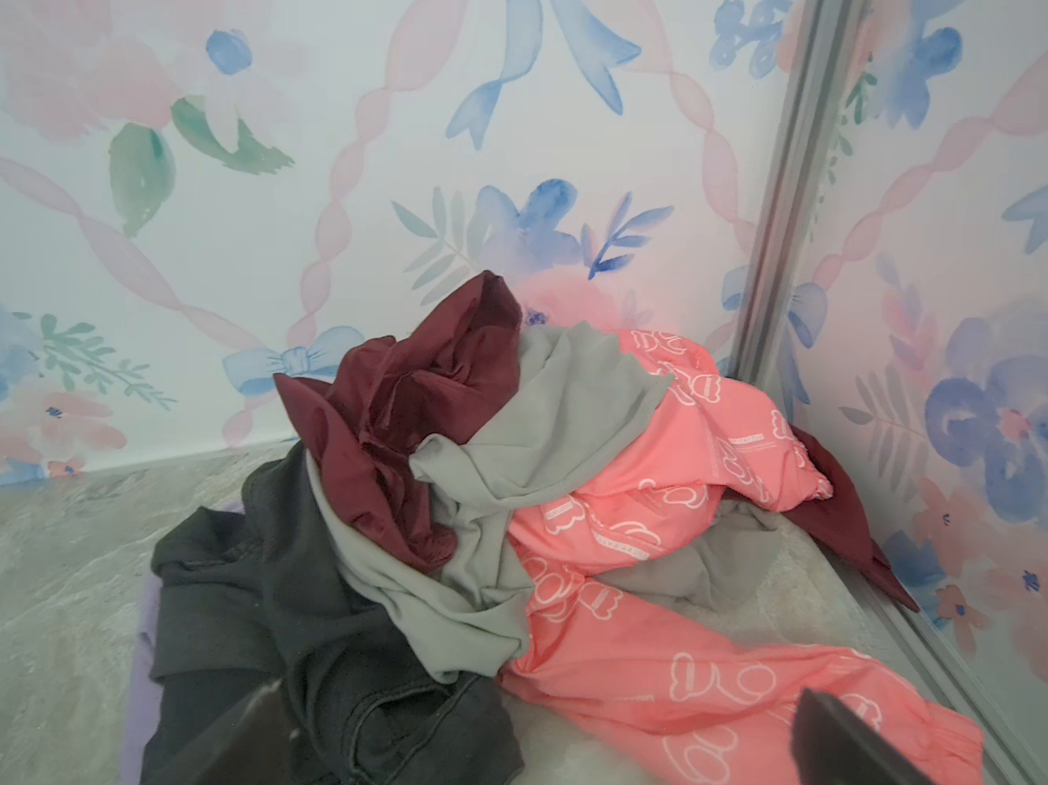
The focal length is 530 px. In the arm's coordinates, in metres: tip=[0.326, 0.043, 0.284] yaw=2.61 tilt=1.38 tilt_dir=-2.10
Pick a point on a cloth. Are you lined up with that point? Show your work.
Cloth: at (403, 755)
Where the gripper would land, going straight down: below the picture
Gap right in the picture ≈ -0.072 m
Gap up in the picture ≈ 0.067 m
Picture right, in the arm's axes = (cos(yaw), sin(yaw)) = (cos(2.61), sin(2.61)) = (-0.862, 0.507)
Picture up, in the arm's axes = (-sin(yaw), cos(yaw)) = (-0.507, -0.862)
Move = gap right × picture right + gap up × picture up = -0.072 × (-0.862, 0.507) + 0.067 × (-0.507, -0.862) = (0.028, -0.094) m
Target = tip + move = (0.326, 0.043) + (0.028, -0.094) = (0.354, -0.051) m
Length of the move = √(0.028² + (-0.094)²) = 0.098 m
Lined up (within 0.02 m)? 0.098 ≥ 0.02, so no
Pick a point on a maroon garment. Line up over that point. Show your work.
Maroon garment: at (424, 384)
Where the gripper would land, going straight down: below the picture
Gap right in the picture ≈ -0.074 m
Gap up in the picture ≈ 0.238 m
Picture right, in the arm's axes = (cos(yaw), sin(yaw)) = (cos(2.61), sin(2.61)) = (-0.862, 0.507)
Picture up, in the arm's axes = (-sin(yaw), cos(yaw)) = (-0.507, -0.862)
Move = gap right × picture right + gap up × picture up = -0.074 × (-0.862, 0.507) + 0.238 × (-0.507, -0.862) = (-0.057, -0.243) m
Target = tip + move = (0.326, 0.043) + (-0.057, -0.243) = (0.269, -0.200) m
Length of the move = √((-0.057)² + (-0.243)²) = 0.250 m
Lined up before the move (within 0.02 m)? 0.250 ≥ 0.02, so no
